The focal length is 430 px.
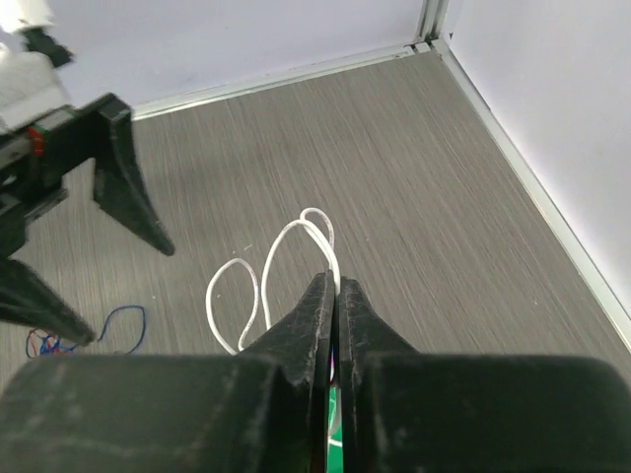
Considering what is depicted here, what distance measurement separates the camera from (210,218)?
542 mm

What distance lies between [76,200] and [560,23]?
0.618m

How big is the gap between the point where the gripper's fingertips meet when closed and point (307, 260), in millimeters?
364

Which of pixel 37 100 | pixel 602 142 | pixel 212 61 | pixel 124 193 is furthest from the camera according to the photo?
pixel 212 61

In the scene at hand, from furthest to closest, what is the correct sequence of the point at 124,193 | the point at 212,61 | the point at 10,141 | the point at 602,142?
the point at 212,61 > the point at 602,142 > the point at 124,193 > the point at 10,141

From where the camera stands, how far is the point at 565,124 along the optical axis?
49.7 cm

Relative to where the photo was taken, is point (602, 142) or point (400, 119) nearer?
point (602, 142)

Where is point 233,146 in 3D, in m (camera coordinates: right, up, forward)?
(-0.112, 0.123, 0.592)

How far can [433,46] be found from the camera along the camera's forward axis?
0.696 m

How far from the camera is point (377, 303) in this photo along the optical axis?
19.20 inches

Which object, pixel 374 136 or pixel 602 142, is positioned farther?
pixel 374 136

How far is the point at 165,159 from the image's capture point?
0.585m

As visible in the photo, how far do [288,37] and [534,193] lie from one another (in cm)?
43.4

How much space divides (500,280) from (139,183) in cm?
40.2

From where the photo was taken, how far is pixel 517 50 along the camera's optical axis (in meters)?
0.541

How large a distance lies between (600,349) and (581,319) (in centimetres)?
3.7

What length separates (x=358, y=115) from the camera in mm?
613

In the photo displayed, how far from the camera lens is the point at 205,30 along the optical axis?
614mm

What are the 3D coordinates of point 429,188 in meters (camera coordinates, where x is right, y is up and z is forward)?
(0.151, 0.063, 0.555)

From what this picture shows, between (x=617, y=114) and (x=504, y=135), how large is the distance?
0.585 ft

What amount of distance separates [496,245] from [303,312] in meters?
0.469

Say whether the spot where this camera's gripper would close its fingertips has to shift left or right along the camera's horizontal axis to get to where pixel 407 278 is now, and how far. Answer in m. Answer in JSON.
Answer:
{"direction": "right", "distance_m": 0.102}

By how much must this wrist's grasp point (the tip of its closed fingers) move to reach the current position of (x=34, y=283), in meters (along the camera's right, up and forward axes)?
(-0.175, -0.011, 0.115)

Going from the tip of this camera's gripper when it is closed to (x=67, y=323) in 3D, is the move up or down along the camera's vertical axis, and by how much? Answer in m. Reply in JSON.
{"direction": "down", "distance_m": 0.038}

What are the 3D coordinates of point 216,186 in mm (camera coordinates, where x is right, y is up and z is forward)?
(-127, 64, 563)

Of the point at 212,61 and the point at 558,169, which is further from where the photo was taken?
the point at 212,61

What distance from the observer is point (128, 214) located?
337 mm
